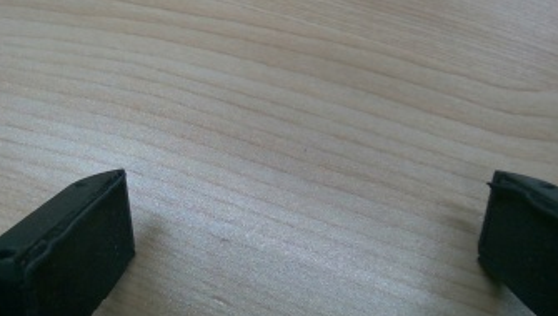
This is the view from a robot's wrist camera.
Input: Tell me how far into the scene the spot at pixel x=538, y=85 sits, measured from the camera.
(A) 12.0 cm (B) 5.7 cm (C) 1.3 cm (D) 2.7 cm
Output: A
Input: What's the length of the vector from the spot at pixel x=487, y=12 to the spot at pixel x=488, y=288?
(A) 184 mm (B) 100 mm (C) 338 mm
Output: B
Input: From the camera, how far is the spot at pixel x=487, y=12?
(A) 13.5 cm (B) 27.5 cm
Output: A
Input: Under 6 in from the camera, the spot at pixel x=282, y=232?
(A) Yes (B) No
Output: A
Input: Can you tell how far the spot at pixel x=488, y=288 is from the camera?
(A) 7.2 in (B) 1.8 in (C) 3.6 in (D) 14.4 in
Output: C
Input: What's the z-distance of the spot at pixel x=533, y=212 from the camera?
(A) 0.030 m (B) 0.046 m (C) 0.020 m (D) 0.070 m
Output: D
